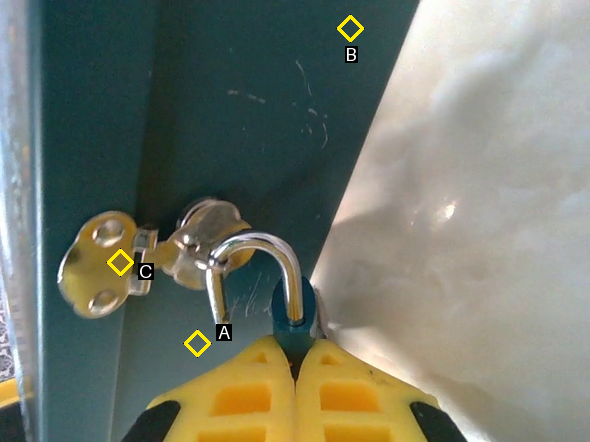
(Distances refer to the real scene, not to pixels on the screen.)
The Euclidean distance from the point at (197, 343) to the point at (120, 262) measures 43 mm.
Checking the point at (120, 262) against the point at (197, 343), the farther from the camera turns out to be the point at (197, 343).
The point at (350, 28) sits 77 mm from the camera.
